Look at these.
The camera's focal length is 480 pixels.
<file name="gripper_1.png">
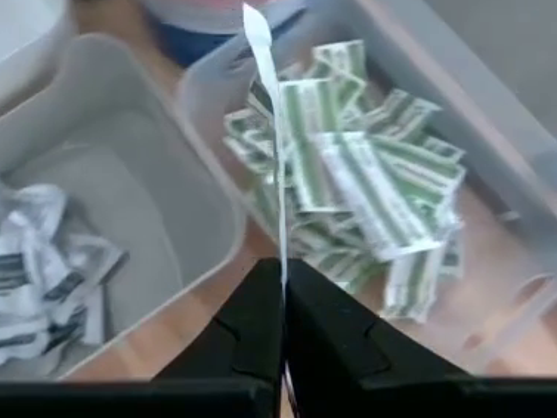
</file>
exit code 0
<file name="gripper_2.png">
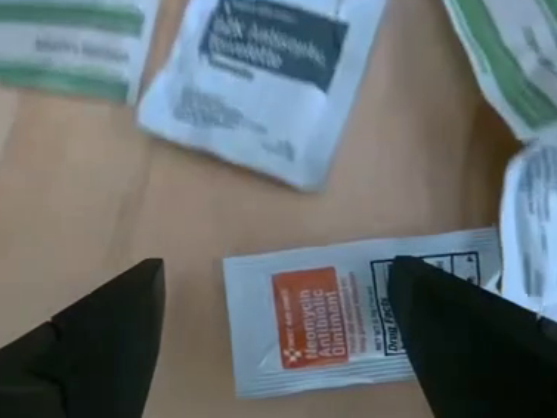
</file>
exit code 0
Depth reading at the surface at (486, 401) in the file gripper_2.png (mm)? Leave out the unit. 76
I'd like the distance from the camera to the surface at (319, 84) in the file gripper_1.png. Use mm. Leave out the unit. 280
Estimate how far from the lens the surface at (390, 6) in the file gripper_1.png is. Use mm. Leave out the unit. 266
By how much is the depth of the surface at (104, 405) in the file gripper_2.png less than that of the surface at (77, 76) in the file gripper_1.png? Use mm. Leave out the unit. 183
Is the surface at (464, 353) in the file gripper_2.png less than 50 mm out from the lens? nope
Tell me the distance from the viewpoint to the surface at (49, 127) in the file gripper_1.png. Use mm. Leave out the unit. 274
